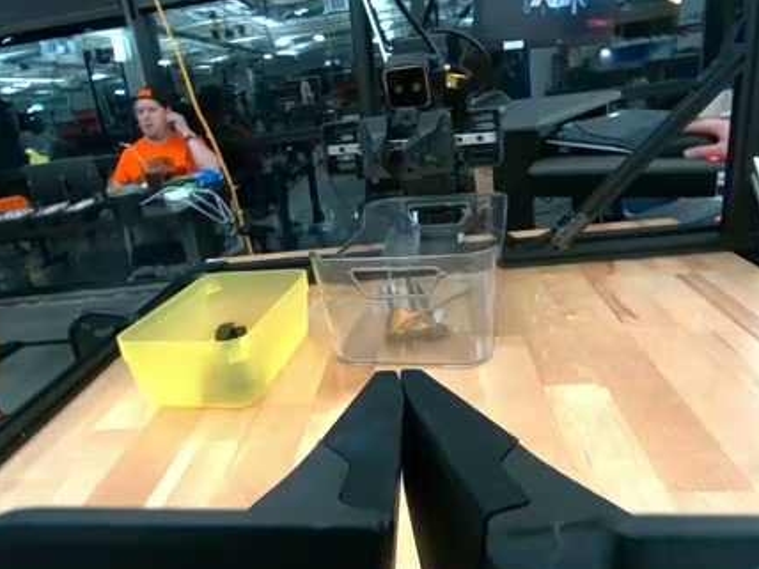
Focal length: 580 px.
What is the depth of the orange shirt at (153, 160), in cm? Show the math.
Real size ≈ 34.5 cm
Edge pixels: (117, 164), (192, 156)
Size in pixels = √((192 − 117)² + (164 − 156)²) = 75 px
Distance = focal length × real size ÷ size in pixels = 580 × 34.5 ÷ 75 = 266.8 cm
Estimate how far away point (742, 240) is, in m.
0.684
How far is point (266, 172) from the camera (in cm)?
354.5
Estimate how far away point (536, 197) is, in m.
1.067
